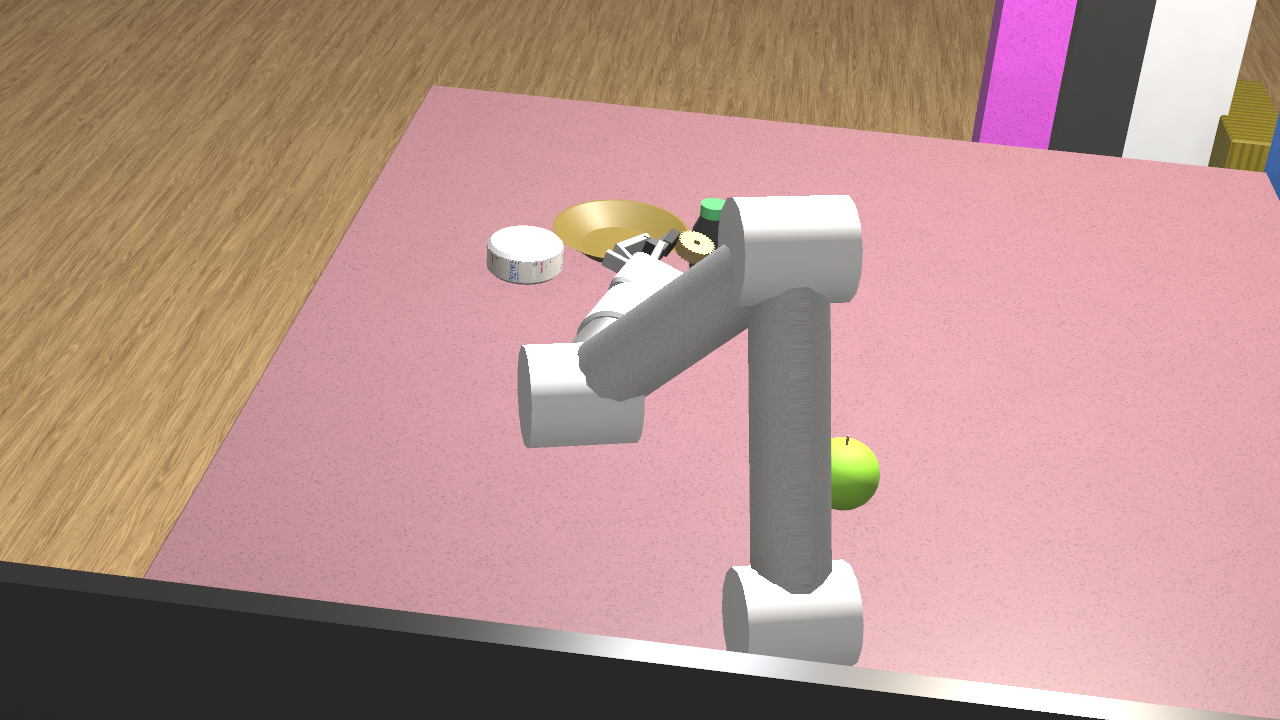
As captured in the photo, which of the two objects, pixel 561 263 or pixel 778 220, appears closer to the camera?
pixel 778 220

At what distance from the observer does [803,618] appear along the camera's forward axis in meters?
1.286

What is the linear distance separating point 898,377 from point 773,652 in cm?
61.5

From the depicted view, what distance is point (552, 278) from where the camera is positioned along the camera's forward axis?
1974 millimetres

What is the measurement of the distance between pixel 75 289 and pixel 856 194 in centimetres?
192.5

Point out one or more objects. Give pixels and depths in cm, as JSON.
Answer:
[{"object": "gear", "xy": [693, 246], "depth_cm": 157.1}]

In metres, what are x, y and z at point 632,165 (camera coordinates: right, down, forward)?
(-0.010, -0.248, 2.262)

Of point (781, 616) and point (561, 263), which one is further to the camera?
point (561, 263)

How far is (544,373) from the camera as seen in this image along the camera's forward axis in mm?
1335

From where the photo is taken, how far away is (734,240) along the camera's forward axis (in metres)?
1.273

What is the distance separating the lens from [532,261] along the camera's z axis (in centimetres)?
194.7

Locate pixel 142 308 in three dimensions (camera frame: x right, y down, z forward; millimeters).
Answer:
(-981, -102, 3502)

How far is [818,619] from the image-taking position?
1.288 meters

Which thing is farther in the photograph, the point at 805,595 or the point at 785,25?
the point at 785,25

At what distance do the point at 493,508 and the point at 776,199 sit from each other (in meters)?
0.466

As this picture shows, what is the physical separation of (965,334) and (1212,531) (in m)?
0.390

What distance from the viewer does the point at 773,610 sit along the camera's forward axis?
1.283 metres

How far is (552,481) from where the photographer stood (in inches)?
64.45
